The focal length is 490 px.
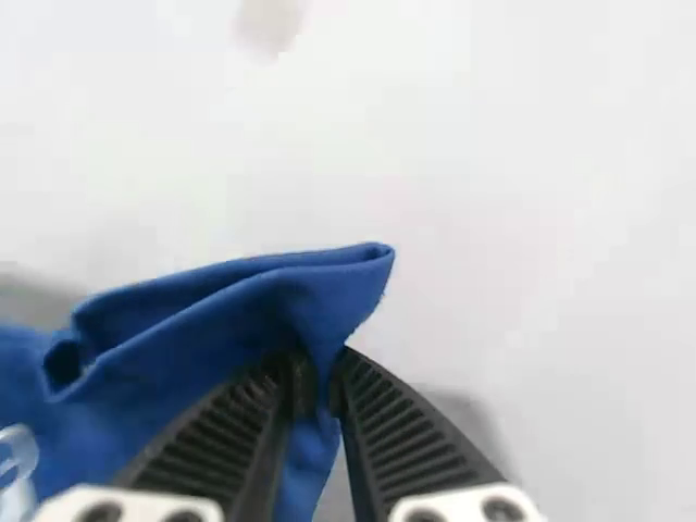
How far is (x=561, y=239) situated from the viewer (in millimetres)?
669

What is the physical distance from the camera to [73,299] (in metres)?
0.578

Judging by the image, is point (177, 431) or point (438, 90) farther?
point (438, 90)

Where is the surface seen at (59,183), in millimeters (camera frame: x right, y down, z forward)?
(-329, -86, 541)

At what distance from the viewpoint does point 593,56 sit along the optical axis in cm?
54.3

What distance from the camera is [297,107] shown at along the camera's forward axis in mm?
534

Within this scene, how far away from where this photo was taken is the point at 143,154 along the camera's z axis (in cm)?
53.8

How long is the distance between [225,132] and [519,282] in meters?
0.443

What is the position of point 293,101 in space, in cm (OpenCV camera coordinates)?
(-7.1, -17.3, 53.0)

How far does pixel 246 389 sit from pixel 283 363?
0.014 meters

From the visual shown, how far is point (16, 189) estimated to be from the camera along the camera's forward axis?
1.760 feet

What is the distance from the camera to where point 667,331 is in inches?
21.69

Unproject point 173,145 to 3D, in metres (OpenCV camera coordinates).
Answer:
(-0.202, -0.127, 0.537)

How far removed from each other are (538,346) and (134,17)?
64.0 centimetres

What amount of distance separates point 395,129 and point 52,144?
36.7 cm

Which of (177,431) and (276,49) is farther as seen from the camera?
(276,49)

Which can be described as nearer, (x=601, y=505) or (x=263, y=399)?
(x=263, y=399)

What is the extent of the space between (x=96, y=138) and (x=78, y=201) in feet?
0.267

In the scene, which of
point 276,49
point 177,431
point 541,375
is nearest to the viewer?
point 177,431

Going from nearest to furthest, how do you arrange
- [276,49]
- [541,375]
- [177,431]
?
1. [177,431]
2. [276,49]
3. [541,375]

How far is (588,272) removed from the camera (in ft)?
2.230

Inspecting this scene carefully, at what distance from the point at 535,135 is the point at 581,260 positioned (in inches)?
8.21

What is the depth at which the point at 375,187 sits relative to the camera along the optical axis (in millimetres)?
596
